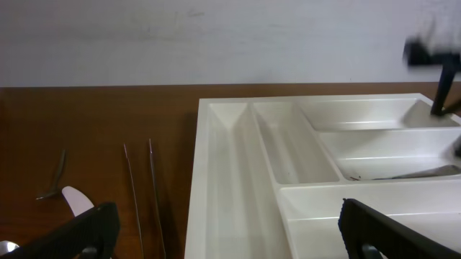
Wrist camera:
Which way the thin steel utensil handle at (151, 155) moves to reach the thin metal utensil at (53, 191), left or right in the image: left.
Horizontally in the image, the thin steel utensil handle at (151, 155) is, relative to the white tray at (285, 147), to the left.
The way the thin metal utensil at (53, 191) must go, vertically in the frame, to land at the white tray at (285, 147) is up.
